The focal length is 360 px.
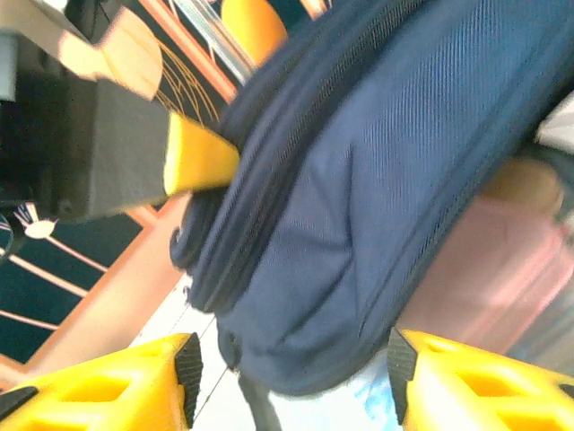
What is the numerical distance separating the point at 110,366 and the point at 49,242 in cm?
67.2

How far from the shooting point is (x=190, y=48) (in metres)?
0.79

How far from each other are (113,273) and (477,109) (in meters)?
0.70

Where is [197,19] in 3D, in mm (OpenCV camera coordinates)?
(-200, -448, 788)

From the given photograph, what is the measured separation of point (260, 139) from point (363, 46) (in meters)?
0.05

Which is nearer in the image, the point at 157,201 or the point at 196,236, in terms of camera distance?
the point at 157,201

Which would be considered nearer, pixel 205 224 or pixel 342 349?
pixel 342 349

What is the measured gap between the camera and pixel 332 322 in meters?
0.14

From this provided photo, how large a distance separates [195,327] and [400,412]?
0.50 m

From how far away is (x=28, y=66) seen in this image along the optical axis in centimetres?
12.8

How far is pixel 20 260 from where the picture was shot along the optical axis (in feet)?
1.96

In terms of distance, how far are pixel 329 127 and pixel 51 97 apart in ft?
0.37

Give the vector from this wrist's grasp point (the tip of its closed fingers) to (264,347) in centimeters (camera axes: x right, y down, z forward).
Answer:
(-1.3, 2.8, 8.0)

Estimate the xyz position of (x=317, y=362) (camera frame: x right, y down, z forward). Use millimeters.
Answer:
(13, 62, 154)

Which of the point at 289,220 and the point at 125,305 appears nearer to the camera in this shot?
the point at 289,220

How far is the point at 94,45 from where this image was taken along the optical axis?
18.4cm

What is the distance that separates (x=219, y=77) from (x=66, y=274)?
0.53 meters

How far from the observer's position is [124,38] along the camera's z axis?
2.325 ft

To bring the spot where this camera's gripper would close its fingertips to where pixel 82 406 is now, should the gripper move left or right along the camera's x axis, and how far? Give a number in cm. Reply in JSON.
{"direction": "left", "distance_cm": 3.6}

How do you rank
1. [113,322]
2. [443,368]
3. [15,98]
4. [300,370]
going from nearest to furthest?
[443,368] → [15,98] → [300,370] → [113,322]

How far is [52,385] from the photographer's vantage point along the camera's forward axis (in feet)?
0.21

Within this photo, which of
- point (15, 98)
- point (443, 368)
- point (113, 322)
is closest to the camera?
point (443, 368)

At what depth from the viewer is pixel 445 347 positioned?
0.254 feet

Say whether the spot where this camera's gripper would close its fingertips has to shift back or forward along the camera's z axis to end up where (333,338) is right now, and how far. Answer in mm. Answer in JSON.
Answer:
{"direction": "forward", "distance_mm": 52}

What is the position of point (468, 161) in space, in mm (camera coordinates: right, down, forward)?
(58, -18, 112)

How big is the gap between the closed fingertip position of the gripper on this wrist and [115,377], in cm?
4.3

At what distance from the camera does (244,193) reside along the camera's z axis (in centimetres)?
14.3
